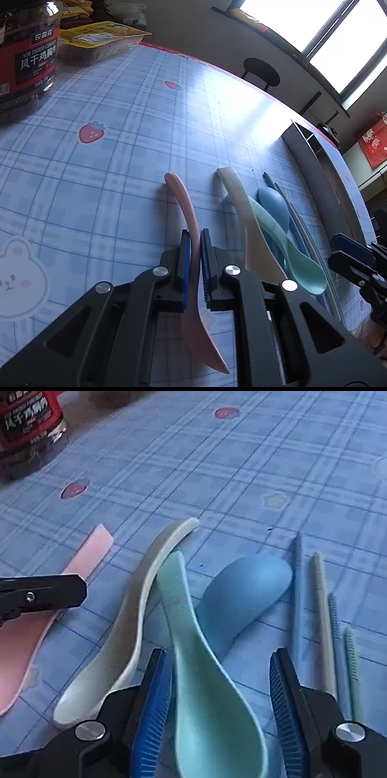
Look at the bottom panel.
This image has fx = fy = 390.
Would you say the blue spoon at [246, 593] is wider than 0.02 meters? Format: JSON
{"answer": true}

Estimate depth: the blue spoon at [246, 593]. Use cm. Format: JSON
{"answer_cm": 19.2}

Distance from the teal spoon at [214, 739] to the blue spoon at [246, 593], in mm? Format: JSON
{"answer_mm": 75}

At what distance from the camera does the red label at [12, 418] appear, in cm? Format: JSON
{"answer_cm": 31.7}

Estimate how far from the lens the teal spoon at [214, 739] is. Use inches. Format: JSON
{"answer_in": 5.7}

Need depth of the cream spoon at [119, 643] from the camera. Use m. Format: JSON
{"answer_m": 0.188}

